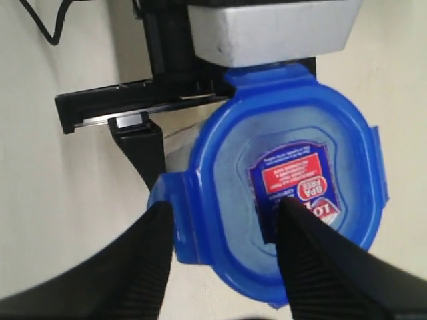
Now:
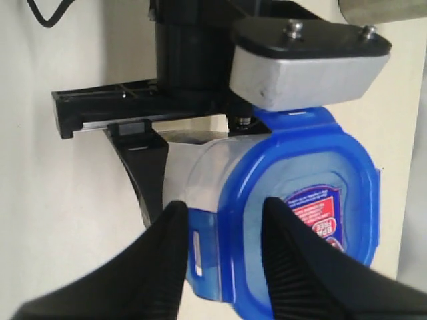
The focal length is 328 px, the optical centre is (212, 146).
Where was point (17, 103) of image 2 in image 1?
[45, 118]
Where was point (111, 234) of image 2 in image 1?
hidden
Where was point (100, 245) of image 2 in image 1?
hidden
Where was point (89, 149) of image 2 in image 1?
[112, 153]
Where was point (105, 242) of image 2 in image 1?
hidden
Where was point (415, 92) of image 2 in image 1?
out of view
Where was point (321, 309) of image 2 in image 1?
on the gripper
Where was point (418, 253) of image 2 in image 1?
out of view
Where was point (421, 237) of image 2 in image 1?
out of view
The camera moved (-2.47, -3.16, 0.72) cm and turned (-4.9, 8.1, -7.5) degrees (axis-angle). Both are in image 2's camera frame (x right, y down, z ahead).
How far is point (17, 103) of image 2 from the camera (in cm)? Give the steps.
In image 1: (45, 118)
Lens distortion: small
With the camera's turn undone = (45, 118) rotated by (4.9, -8.1, 7.5) degrees = (-14, 59)
Parallax in y = 59 − 103 = -44 px
Pixels from centre = 59 − 146 = -87 px
Depth = (focal length × move down − pixels from centre × move ahead) ÷ parallax = (328 × (-3.16) − (-87) × 0.72) ÷ (-44) = (-1036.48 − (-62.64)) ÷ (-44) = -973.84 ÷ (-44) = 22.1 cm
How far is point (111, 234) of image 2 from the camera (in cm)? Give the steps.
In image 1: hidden, so can't triangulate
Depth ≈ 26.0 cm
